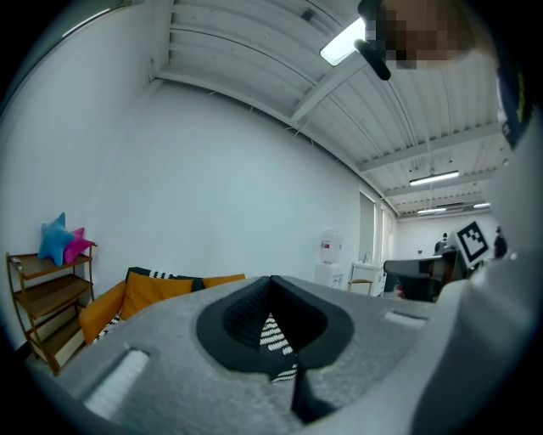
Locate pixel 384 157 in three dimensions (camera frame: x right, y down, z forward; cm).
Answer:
(217.7, -114.5, 185.9)

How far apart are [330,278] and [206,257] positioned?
144.5 cm

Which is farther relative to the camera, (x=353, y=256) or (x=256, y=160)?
(x=353, y=256)

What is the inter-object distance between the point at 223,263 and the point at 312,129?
2.126 m

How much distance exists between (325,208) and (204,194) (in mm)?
1656

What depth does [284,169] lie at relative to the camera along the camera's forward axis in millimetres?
1581

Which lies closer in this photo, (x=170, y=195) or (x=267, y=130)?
(x=170, y=195)

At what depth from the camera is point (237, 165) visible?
129.1cm

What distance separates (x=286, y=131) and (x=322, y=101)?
2.148ft

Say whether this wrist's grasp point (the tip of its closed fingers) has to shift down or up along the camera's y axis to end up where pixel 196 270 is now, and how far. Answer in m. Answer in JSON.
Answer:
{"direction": "down", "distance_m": 0.435}

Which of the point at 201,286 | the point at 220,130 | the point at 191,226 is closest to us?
the point at 201,286

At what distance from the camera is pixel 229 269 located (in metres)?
1.160

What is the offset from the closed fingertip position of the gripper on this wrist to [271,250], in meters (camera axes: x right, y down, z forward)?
(-0.015, 0.314, 1.277)

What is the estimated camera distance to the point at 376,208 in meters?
3.241

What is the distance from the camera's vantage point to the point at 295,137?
1.753 m

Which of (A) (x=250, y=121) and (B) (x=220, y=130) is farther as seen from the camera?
(A) (x=250, y=121)

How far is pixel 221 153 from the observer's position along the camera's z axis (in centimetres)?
122.1

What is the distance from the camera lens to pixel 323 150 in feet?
6.705

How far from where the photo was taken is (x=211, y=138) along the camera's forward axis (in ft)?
3.860

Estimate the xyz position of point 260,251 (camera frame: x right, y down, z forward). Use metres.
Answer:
(-0.115, 0.372, 1.330)

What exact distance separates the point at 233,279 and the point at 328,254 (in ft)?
4.060

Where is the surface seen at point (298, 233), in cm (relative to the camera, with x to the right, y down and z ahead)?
(33.5, 20.5, 158.7)

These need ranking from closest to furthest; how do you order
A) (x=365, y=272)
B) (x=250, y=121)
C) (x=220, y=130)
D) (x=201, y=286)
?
(x=201, y=286)
(x=220, y=130)
(x=250, y=121)
(x=365, y=272)

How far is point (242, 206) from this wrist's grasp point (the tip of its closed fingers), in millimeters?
1223

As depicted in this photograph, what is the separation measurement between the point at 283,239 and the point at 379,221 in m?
3.463

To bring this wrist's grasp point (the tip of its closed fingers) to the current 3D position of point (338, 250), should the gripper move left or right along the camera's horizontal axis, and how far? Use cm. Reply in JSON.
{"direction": "right", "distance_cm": 88.6}

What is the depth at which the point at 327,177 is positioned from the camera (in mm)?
1997
